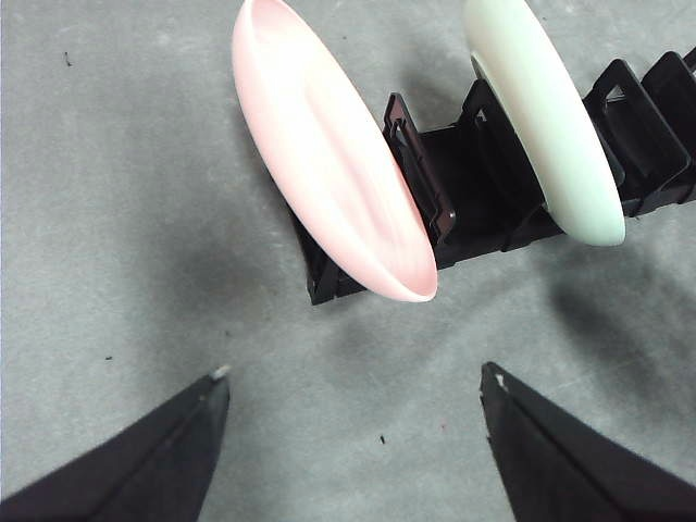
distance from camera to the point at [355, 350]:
34.4 cm.
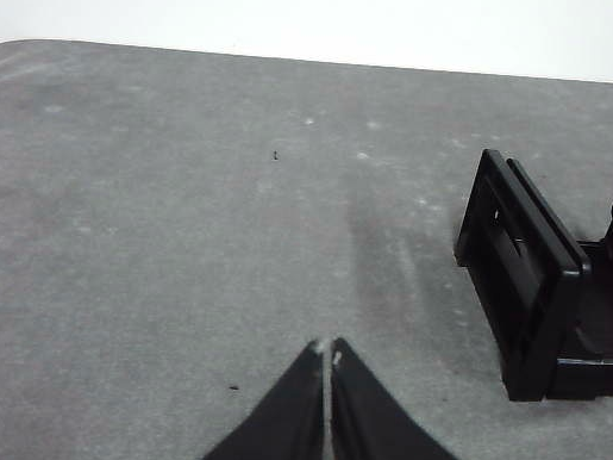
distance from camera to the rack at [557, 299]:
22.7 cm.
